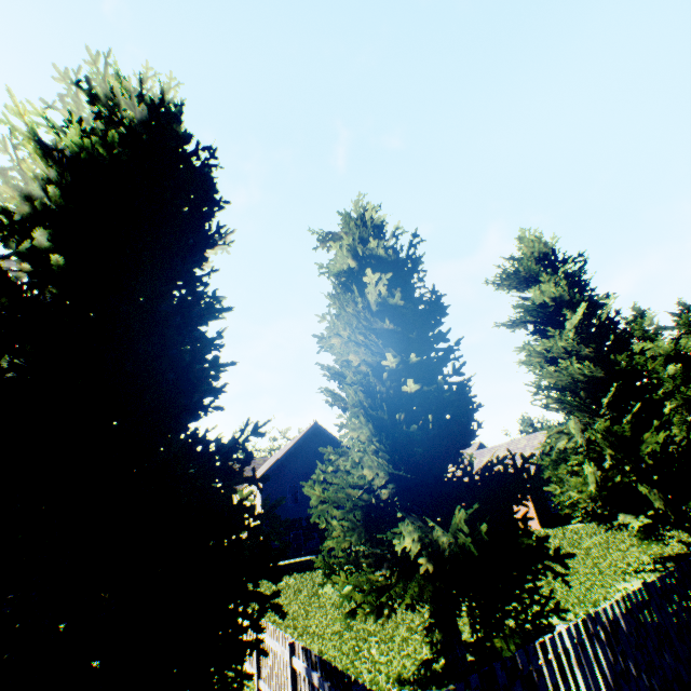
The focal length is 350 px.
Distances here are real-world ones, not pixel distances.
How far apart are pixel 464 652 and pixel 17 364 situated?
8899mm

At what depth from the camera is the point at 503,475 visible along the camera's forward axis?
716cm

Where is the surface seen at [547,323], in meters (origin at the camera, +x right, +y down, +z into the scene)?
(8.79, -0.96, 15.01)

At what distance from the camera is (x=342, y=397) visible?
9.95 m

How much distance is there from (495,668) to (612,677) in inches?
84.4

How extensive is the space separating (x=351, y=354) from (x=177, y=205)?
472cm

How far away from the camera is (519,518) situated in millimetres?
7418

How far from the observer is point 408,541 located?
5.89 metres

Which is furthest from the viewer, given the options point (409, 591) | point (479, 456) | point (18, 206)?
point (479, 456)

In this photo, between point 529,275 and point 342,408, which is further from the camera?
point 529,275

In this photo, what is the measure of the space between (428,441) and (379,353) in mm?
2427

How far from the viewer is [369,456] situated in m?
7.30

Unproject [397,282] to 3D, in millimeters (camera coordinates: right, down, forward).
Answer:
(1466, -1768, 9672)

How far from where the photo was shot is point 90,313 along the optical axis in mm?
3955

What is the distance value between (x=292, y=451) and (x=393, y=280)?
2447 centimetres

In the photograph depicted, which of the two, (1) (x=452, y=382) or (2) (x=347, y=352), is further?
(2) (x=347, y=352)

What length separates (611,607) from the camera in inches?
201

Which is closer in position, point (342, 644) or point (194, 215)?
point (194, 215)

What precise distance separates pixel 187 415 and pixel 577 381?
13.4 meters

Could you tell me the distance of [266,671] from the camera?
6.76 meters

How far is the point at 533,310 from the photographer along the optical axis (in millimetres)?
15008

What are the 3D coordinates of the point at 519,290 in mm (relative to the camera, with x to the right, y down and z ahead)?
(8438, -2638, 16719)

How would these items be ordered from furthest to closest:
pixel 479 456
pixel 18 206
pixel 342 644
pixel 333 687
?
pixel 479 456 → pixel 342 644 → pixel 18 206 → pixel 333 687
